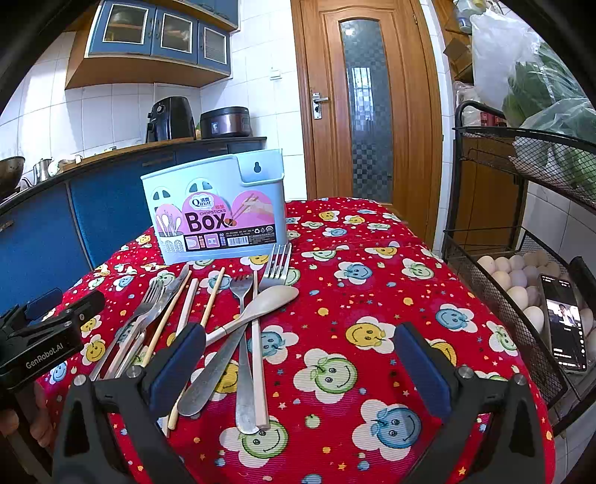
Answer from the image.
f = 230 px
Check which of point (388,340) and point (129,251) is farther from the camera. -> Between point (388,340) and point (129,251), the greater distance from the camera belongs to point (129,251).
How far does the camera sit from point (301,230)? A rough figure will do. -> From the viewpoint of this photo, point (301,230) is 38 centimeters away.
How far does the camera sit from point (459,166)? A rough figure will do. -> The z-distance from the camera to point (459,166) is 33 centimeters.
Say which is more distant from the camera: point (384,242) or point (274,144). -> Comparing point (274,144) and point (384,242), the more distant object is point (274,144).
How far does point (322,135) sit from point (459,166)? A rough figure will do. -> Point (322,135) lies at a distance from point (459,166) of about 112 centimeters.
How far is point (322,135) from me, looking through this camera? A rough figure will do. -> The camera sees point (322,135) at a depth of 127 centimeters.
